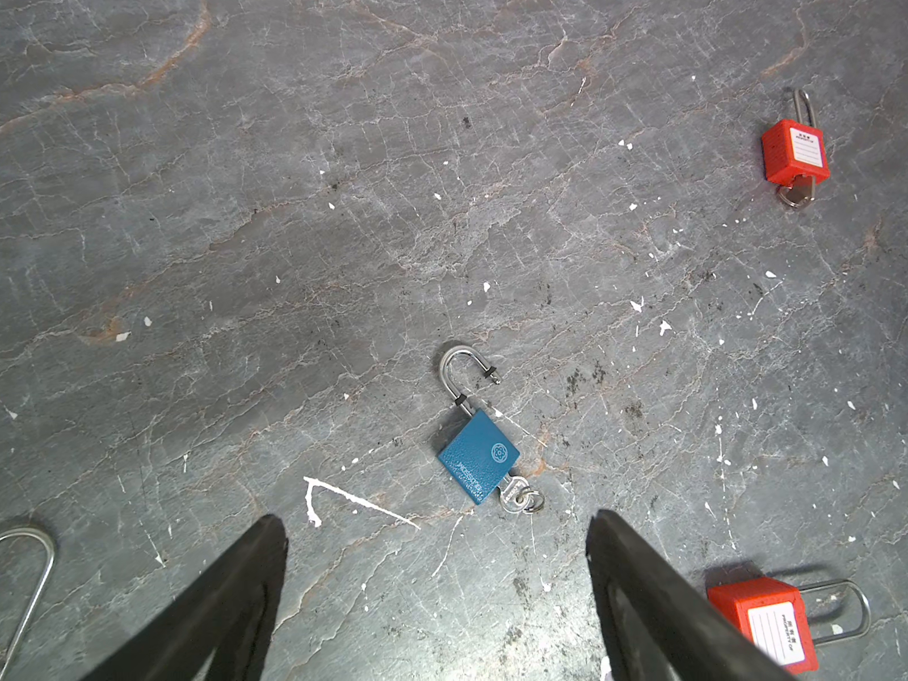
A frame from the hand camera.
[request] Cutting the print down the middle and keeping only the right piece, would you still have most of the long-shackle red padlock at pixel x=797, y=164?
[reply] yes
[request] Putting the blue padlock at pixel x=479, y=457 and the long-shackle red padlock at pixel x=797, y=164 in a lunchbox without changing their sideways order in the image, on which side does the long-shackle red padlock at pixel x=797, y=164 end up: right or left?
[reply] right
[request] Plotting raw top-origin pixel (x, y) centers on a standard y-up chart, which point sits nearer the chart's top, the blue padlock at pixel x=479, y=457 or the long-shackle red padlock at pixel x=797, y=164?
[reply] the blue padlock
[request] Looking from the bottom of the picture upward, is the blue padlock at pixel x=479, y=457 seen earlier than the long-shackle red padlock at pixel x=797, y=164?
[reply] yes
